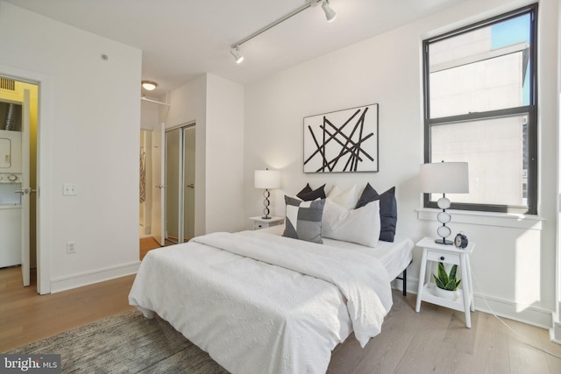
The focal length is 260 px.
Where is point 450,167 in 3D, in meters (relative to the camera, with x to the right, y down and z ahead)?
(1.39, -0.16, 2.10)

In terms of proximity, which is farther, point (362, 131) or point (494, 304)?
point (362, 131)

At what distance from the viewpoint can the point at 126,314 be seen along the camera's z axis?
2.21 metres

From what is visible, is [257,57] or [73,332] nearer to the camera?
[73,332]

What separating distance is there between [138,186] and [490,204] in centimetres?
379

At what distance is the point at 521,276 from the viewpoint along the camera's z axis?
212 cm

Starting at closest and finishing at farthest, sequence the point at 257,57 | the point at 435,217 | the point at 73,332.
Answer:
1. the point at 73,332
2. the point at 435,217
3. the point at 257,57

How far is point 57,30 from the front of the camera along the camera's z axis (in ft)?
8.74

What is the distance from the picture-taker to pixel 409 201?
264cm

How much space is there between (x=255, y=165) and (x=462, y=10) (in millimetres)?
3024

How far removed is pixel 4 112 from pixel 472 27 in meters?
5.45

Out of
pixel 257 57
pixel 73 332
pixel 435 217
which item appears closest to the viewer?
pixel 73 332

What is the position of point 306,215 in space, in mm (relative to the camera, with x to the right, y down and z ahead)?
(238, 258, 2369)

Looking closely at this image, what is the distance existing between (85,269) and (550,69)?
4.74 m

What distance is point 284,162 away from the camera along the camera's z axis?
376cm

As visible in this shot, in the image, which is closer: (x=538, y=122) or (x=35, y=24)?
(x=538, y=122)

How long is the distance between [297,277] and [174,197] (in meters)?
4.00

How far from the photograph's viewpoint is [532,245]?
6.78ft

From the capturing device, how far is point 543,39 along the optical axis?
2.04 metres

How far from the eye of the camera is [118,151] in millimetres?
3105

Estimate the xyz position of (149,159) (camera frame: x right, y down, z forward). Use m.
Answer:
(-2.77, -0.57, 5.44)

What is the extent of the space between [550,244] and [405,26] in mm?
2350

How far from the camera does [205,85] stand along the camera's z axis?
385cm
